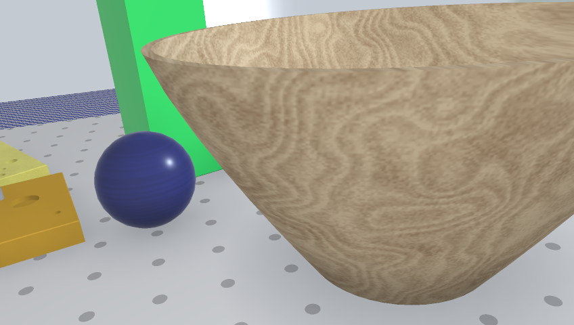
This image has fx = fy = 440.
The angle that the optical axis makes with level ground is 22°.
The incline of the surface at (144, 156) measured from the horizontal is 44°.
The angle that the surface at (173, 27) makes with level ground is 90°.
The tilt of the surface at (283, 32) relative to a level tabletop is 70°.
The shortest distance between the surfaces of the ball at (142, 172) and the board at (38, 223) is 1.4 centimetres.
